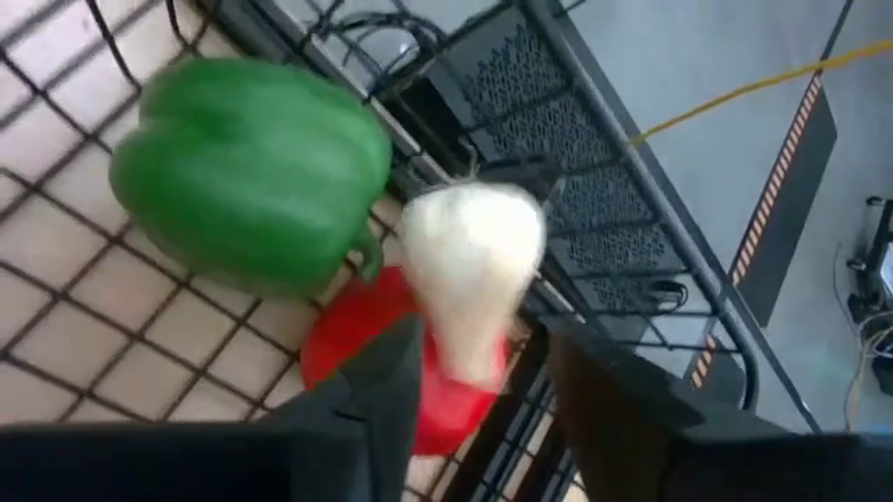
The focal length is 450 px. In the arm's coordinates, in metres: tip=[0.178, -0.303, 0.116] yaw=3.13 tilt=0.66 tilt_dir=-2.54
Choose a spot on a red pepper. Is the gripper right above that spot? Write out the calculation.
Red pepper: pixel (343, 326)
Where the gripper would land: (382, 304)
Error right in the picture ≈ -0.012 m
Error up in the picture ≈ -0.008 m
Picture right, in the arm's axes = (cos(yaw), sin(yaw)) = (cos(3.13), sin(3.13)) = (-1.000, 0.012)
Picture up, in the arm's axes = (-sin(yaw), cos(yaw)) = (-0.012, -1.000)
Move = error right × picture right + error up × picture up = -0.012 × (-1.000, 0.012) + (-0.008) × (-0.012, -1.000) = (0.012, 0.008) m
New position = tip + move = (0.178, -0.303) + (0.012, 0.008) = (0.190, -0.295) m
Distance to move = √(0.012² + 0.008²) = 0.014 m
Lined up (within 0.02 m)? 0.014 < 0.02, so yes
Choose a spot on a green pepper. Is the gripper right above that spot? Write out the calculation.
Green pepper: pixel (251, 176)
Where the gripper would land: (382, 304)
Error right in the picture ≈ -0.047 m
Error up in the picture ≈ 0.038 m
Picture right, in the arm's axes = (cos(yaw), sin(yaw)) = (cos(3.13), sin(3.13)) = (-1.000, 0.012)
Picture up, in the arm's axes = (-sin(yaw), cos(yaw)) = (-0.012, -1.000)
Move = error right × picture right + error up × picture up = -0.047 × (-1.000, 0.012) + 0.038 × (-0.012, -1.000) = (0.047, -0.039) m
New position = tip + move = (0.178, -0.303) + (0.047, -0.039) = (0.225, -0.342) m
Distance to move = √(0.047² + (-0.039)²) = 0.061 m
Lined up (within 0.02 m)? 0.061 ≥ 0.02, so no
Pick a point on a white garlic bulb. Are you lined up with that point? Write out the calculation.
White garlic bulb: pixel (475, 279)
Where the gripper would land: (382, 304)
Error right in the picture ≈ 0.014 m
Error up in the picture ≈ 0.010 m
Picture right, in the arm's axes = (cos(yaw), sin(yaw)) = (cos(3.13), sin(3.13)) = (-1.000, 0.012)
Picture up, in the arm's axes = (-sin(yaw), cos(yaw)) = (-0.012, -1.000)
Move = error right × picture right + error up × picture up = 0.014 × (-1.000, 0.012) + 0.010 × (-0.012, -1.000) = (-0.014, -0.010) m
New position = tip + move = (0.178, -0.303) + (-0.014, -0.010) = (0.164, -0.313) m
Distance to move = √((-0.014)² + (-0.010)²) = 0.017 m
Lined up (within 0.02 m)? 0.017 < 0.02, so yes
